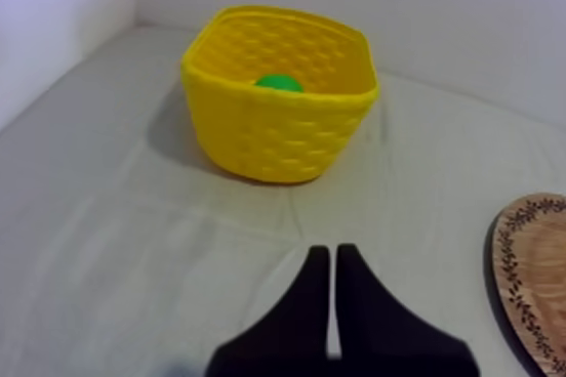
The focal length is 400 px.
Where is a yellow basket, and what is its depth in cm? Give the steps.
Pixel: (274, 132)
Opposite edges: (182, 75), (365, 114)
Apparent size = sqrt((365 - 182)**2 + (114 - 75)**2) = 187 px
Real size ~ 17.5 cm
Depth = focal length * real size / apparent size = 400 * 17.5 / 187 = 37.4 cm
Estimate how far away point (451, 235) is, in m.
0.42
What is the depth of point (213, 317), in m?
0.29
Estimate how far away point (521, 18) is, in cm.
59.1
